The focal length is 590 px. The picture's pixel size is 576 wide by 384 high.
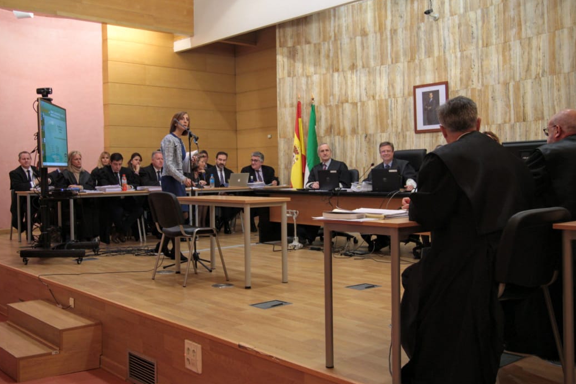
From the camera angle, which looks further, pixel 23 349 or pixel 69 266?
pixel 69 266

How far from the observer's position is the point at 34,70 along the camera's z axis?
923cm

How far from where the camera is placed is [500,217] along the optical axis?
2088 mm

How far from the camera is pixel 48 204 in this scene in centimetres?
562

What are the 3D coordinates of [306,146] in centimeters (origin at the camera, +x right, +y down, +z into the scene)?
(28, -70, 911)

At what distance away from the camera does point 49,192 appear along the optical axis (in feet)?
19.0

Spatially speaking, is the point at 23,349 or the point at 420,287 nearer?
the point at 420,287

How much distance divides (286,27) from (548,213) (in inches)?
309

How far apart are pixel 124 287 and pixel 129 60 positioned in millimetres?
6567

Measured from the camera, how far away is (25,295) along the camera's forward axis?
4946 millimetres

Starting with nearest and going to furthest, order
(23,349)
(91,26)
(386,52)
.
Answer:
1. (23,349)
2. (386,52)
3. (91,26)

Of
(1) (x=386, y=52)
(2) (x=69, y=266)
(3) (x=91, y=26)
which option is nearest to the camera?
(2) (x=69, y=266)

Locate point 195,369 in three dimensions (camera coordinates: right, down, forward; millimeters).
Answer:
(-467, 896, 2980)

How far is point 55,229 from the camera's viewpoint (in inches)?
230

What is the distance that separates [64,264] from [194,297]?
7.14 feet

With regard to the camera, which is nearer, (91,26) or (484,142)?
(484,142)

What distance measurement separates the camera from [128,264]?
5499 mm

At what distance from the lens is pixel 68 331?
12.0ft

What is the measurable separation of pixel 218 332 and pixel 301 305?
0.81 meters

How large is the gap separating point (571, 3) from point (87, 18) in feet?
21.1

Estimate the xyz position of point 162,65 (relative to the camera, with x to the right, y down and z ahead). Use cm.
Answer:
(-223, -224, 1036)

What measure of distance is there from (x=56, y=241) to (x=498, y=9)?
5763mm

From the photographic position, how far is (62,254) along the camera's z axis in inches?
218
